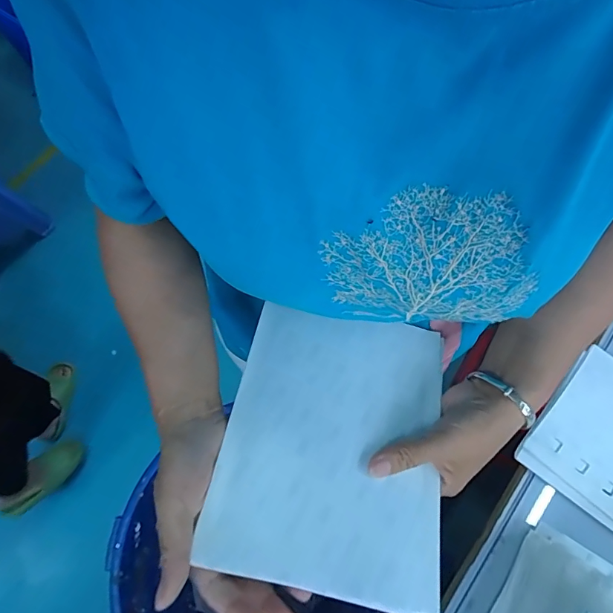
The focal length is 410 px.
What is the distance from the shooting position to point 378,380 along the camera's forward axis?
0.360 m

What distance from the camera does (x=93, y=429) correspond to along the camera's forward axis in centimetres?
125.3

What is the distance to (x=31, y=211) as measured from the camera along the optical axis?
1.536 m

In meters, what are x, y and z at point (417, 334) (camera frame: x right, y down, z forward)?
(0.104, 0.027, 0.389)

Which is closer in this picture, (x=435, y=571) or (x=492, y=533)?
(x=435, y=571)

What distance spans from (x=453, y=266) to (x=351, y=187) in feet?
0.269

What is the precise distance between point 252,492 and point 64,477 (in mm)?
1145

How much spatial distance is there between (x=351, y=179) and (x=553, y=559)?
44.3 cm

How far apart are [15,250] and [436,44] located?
1.658 meters

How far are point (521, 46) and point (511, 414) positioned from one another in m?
0.247

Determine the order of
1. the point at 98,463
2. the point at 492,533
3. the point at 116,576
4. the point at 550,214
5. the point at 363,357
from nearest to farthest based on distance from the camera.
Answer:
1. the point at 550,214
2. the point at 363,357
3. the point at 492,533
4. the point at 116,576
5. the point at 98,463

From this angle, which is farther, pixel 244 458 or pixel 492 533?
pixel 492 533

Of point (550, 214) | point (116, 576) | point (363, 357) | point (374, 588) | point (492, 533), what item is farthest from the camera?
point (116, 576)

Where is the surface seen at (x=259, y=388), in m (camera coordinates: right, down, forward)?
(-0.039, 0.069, 0.350)

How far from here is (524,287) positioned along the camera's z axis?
10.31 inches

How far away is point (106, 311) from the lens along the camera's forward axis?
1419 mm

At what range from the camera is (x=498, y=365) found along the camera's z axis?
0.340m

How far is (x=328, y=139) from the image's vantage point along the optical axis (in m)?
0.216

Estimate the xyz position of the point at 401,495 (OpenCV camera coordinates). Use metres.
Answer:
(0.071, 0.142, 0.307)

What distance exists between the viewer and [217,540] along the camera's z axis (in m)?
0.278

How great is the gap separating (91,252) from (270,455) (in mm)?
1461

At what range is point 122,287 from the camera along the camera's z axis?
343mm
